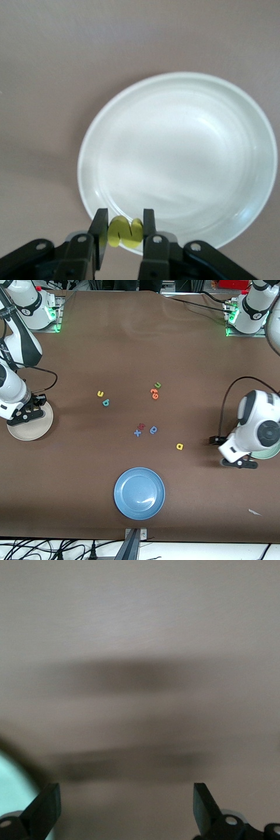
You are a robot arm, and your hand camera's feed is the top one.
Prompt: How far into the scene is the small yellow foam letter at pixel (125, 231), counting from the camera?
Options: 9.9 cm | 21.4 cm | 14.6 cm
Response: 14.6 cm

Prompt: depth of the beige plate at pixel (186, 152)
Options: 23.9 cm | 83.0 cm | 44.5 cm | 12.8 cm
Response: 23.9 cm

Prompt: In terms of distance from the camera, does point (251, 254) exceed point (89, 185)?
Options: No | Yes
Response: Yes

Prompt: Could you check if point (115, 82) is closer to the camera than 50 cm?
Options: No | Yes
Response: Yes

